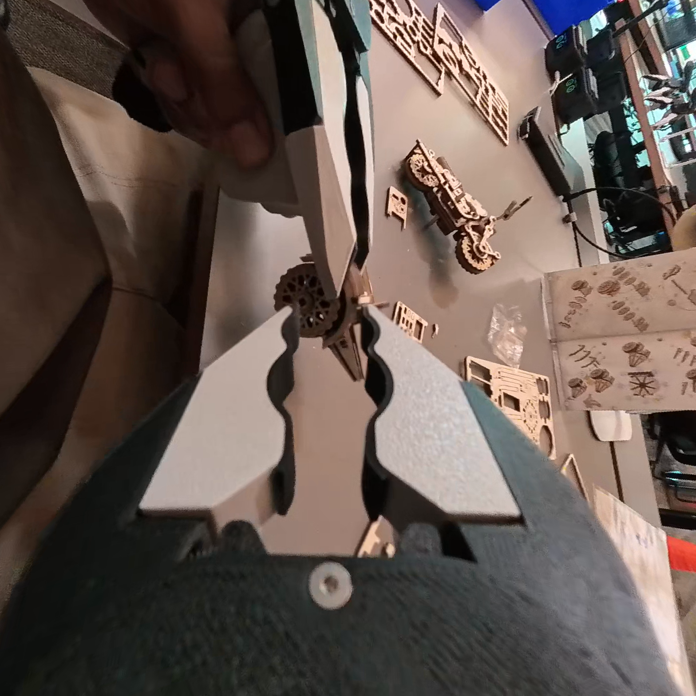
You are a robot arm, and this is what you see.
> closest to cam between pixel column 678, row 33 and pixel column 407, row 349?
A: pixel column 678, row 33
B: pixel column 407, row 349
B
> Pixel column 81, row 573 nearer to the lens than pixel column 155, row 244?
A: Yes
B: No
A
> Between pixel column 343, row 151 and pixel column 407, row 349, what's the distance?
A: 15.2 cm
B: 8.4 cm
B
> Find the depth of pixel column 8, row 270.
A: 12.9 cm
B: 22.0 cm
A
